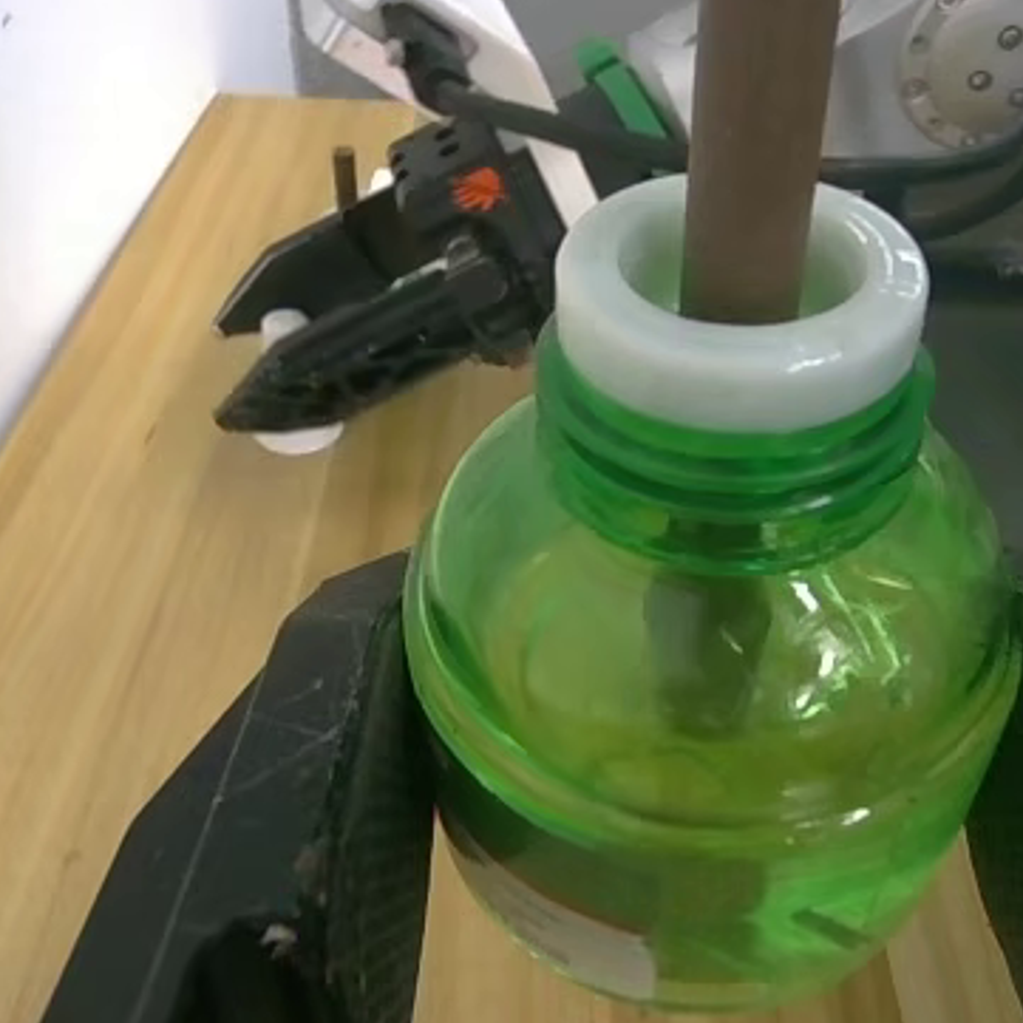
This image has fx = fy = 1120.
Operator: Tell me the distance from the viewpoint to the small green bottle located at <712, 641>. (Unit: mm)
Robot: 67 mm
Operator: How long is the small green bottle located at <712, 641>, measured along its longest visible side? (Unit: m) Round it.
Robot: 0.06 m
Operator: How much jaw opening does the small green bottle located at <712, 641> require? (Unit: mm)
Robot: 40 mm
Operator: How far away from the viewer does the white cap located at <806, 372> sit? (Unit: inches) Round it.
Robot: 2 in
